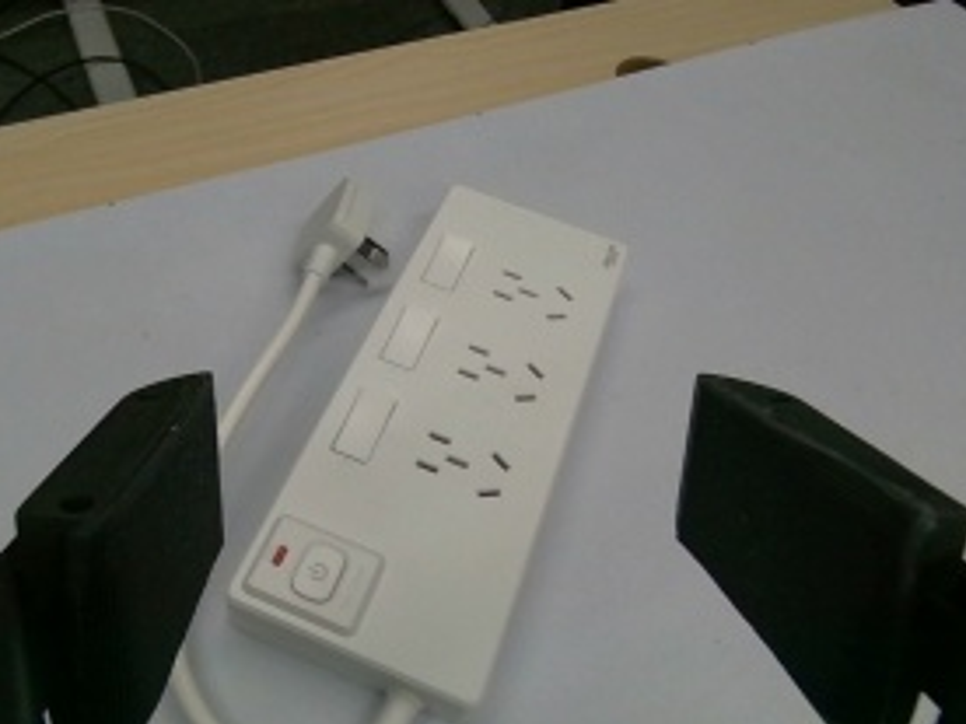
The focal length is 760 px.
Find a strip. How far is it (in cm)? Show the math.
Pixel: (481, 403)
Opposite edges: (307, 445), (537, 529)
Size in the image = sqrt((537 - 307)^2 + (529 - 445)^2) = 245 px
Real size ≈ 8.5 cm
Distance from the camera = focal length * real size / size in the image = 760 * 8.5 / 245 = 26.4 cm
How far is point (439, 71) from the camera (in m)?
0.459
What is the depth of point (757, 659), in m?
0.267
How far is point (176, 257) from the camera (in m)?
0.340
